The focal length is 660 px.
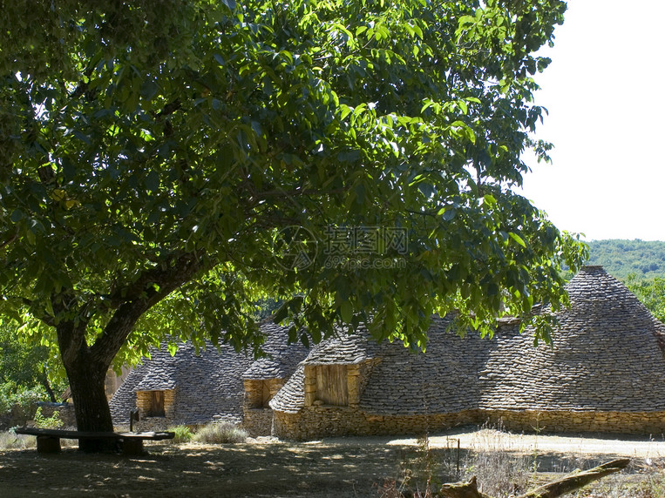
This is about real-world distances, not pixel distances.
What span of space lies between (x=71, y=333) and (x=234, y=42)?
5.97 meters

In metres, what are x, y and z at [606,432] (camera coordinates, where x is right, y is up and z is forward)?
(7.76, -5.20, 18.69)

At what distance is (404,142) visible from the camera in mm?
5622

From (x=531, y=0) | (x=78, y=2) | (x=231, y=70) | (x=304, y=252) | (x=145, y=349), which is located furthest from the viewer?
(x=145, y=349)

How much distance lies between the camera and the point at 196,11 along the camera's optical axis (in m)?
4.91

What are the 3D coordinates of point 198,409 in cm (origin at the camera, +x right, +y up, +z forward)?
(-540, -647, 2673)

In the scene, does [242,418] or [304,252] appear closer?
[304,252]

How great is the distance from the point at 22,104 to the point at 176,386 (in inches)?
868

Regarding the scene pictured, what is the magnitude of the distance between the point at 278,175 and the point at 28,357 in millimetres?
35518

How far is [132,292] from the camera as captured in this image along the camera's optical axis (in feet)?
29.0

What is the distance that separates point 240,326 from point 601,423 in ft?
44.5

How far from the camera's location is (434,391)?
19.5 meters

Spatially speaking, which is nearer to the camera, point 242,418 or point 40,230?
point 40,230

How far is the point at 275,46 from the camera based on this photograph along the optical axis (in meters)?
6.45

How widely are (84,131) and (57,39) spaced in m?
1.56

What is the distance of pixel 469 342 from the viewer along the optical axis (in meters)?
21.4

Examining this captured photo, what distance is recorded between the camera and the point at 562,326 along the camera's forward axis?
20.5 meters

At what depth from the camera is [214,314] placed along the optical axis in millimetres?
9436

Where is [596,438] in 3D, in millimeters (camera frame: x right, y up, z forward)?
(7211, -5176, 17989)

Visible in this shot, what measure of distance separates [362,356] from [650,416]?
8.26m

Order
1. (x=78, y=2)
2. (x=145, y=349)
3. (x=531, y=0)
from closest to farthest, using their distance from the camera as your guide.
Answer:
(x=78, y=2) → (x=531, y=0) → (x=145, y=349)

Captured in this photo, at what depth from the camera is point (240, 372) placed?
27.8m

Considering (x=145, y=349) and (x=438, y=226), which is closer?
(x=438, y=226)
